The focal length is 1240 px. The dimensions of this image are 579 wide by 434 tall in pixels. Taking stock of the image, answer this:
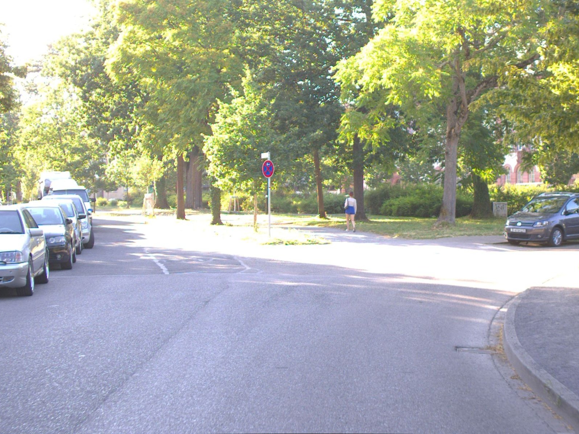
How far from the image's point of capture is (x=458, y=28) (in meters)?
43.0

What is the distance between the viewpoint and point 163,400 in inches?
362

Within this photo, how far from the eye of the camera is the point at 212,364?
444 inches

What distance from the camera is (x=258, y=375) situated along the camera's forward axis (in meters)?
10.6

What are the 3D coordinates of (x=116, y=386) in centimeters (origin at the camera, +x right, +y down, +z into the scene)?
(-138, 135, 995)

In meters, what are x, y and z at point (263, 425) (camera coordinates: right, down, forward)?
(-0.17, 1.40, 8.37)

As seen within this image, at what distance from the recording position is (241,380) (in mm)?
10359

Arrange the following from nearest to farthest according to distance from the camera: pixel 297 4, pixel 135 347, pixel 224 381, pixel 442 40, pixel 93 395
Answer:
pixel 93 395
pixel 224 381
pixel 135 347
pixel 442 40
pixel 297 4

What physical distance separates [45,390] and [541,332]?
20.2 ft

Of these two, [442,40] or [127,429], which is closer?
[127,429]

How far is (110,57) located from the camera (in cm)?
7173

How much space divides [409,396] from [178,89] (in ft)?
172

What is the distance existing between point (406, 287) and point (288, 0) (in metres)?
39.4

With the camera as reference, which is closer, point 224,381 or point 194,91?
point 224,381

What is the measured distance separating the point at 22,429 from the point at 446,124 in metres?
45.5

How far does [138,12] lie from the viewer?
198ft

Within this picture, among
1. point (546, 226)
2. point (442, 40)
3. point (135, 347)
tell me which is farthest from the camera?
point (442, 40)

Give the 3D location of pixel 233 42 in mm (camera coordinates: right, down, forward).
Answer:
(-2669, -8265, 59134)

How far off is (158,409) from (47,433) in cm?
119

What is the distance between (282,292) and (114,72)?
51466mm

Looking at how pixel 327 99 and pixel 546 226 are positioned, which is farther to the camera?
pixel 327 99

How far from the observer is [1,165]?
162ft

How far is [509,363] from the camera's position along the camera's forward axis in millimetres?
12319
